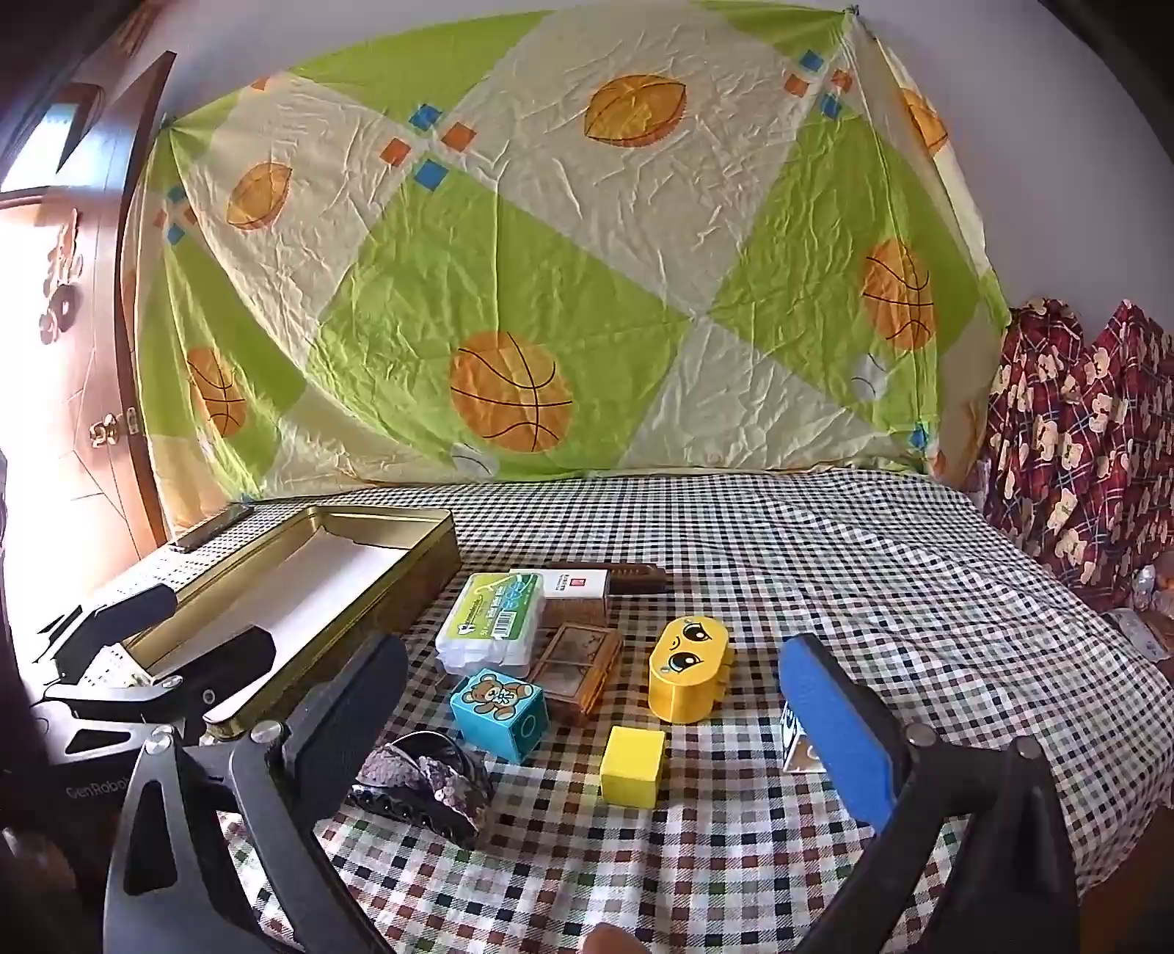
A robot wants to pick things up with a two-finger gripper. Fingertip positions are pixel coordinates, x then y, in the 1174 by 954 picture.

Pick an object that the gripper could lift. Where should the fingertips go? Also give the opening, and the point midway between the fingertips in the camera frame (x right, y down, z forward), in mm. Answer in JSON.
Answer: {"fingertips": [[640, 666], [747, 688]], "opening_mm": 65, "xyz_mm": [58, 99, 243]}

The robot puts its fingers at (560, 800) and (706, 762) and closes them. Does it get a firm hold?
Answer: Yes

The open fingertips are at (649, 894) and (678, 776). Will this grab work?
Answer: No

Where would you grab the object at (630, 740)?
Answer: [[584, 770], [683, 782]]

